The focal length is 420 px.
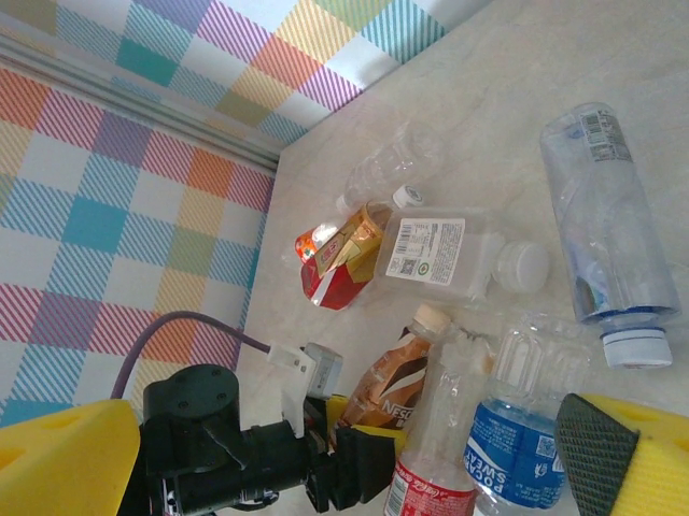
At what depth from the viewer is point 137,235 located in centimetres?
78.9

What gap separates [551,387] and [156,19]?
2.214ft

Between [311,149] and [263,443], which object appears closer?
[263,443]

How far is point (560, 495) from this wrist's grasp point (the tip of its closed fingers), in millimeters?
252

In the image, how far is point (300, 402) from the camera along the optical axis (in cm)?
36.3

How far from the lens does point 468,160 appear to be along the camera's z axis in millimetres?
443

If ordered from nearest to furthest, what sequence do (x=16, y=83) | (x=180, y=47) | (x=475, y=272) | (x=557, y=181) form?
(x=557, y=181) → (x=475, y=272) → (x=180, y=47) → (x=16, y=83)

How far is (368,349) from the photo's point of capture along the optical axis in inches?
19.49

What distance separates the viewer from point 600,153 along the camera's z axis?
0.279 meters

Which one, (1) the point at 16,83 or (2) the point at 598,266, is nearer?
(2) the point at 598,266

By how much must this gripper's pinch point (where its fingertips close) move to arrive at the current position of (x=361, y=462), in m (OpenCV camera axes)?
(0.016, 0.130, 0.249)

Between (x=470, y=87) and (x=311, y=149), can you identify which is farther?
(x=311, y=149)

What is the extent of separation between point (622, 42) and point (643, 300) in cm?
22.7

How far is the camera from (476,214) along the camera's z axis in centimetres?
35.5

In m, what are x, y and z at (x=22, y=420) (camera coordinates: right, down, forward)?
(-0.498, 0.253, 0.657)

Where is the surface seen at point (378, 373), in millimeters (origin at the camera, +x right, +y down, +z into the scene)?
(36, 106, 393)

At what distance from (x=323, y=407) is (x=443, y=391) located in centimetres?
11.4

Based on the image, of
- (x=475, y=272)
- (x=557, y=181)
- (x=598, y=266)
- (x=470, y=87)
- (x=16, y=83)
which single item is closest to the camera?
(x=598, y=266)

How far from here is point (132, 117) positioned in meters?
0.810

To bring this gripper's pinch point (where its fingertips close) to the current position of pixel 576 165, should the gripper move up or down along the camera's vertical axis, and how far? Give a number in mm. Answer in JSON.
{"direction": "up", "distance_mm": 100}

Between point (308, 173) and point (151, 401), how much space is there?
53.8 cm

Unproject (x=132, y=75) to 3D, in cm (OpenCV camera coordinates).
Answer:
(-36.5, -32.5, 74.1)

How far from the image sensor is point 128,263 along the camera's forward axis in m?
0.775

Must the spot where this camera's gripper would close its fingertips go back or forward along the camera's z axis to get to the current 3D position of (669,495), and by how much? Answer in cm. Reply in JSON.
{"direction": "back", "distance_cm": 3.0}

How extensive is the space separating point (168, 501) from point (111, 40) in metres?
0.672

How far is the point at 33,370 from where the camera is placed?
2.209 feet
